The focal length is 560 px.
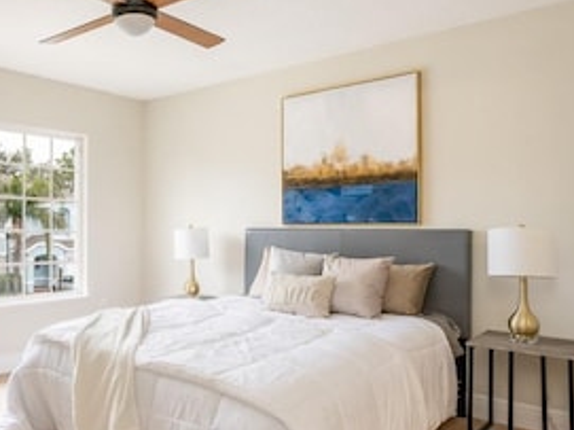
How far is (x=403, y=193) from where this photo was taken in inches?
168

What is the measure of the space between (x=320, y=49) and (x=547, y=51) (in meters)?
1.38

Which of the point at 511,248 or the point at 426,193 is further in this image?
the point at 426,193

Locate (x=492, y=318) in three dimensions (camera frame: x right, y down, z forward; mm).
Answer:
(1198, 655, 3967)

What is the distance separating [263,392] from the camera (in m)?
2.19

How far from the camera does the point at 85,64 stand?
14.0ft

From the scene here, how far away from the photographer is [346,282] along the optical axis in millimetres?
3862

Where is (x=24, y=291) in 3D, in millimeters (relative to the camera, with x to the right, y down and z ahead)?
(-2298, 673, 4502)

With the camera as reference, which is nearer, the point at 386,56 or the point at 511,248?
the point at 511,248

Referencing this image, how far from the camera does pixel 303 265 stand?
4223 millimetres

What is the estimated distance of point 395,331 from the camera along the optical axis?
337cm

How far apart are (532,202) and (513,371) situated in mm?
1025

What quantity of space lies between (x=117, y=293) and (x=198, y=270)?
2.76 feet

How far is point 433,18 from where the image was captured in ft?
12.9

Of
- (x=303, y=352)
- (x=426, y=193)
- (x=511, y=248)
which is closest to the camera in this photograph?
(x=303, y=352)

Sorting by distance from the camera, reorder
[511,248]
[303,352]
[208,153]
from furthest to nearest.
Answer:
[208,153], [511,248], [303,352]

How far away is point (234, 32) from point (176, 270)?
245 cm

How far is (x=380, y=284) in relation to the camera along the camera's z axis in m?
3.87

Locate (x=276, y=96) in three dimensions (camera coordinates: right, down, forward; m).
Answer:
(-0.14, -0.98, 4.82)

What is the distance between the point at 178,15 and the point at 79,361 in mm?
2151

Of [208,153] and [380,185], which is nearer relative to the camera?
[380,185]

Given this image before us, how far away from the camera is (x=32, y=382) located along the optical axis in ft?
9.13

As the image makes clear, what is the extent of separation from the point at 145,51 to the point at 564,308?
3.15 meters
